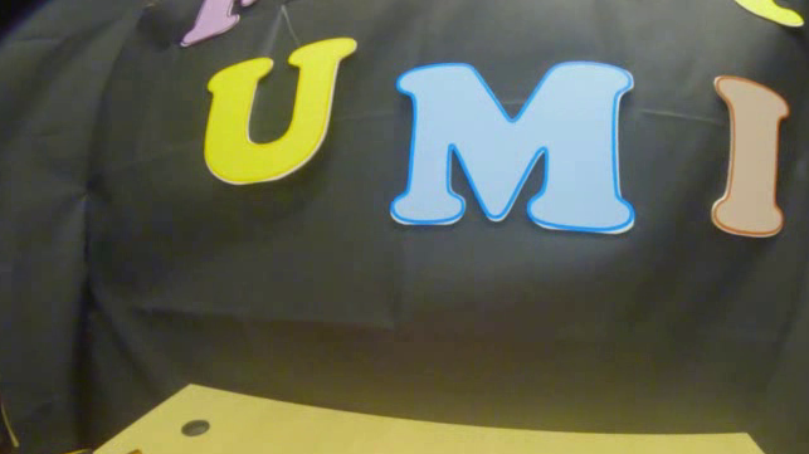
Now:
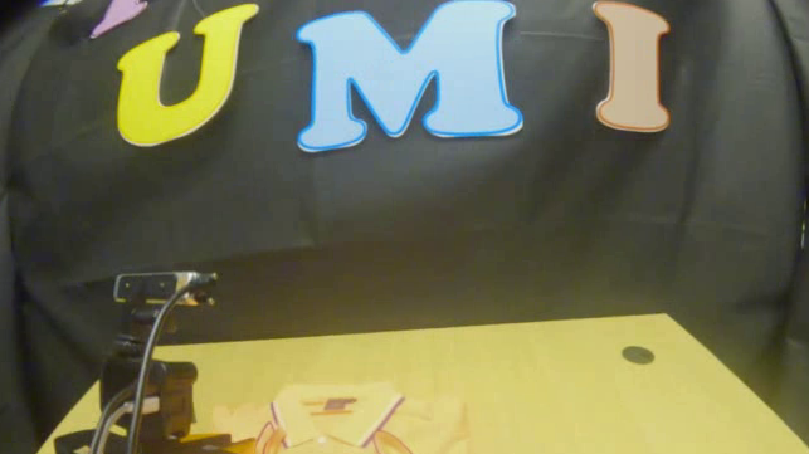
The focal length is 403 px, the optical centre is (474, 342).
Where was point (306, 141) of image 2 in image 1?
[399, 211]
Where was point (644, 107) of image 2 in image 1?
[760, 208]
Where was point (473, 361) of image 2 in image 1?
out of view
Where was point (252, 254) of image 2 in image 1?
[330, 322]
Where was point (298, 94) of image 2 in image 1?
[395, 154]
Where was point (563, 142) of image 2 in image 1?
[671, 245]
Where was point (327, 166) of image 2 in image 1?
[419, 243]
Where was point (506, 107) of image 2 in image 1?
[618, 200]
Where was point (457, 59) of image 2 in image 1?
[569, 137]
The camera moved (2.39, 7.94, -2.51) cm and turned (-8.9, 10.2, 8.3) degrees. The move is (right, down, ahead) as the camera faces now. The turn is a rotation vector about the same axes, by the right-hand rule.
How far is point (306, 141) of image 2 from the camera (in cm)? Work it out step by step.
Same point in image 1: (399, 211)
Lens distortion: too large to triangulate
Depth ≈ 51.3 cm
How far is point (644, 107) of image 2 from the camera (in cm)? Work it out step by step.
Same point in image 1: (760, 208)
Lens distortion: too large to triangulate
Depth ≈ 51.4 cm
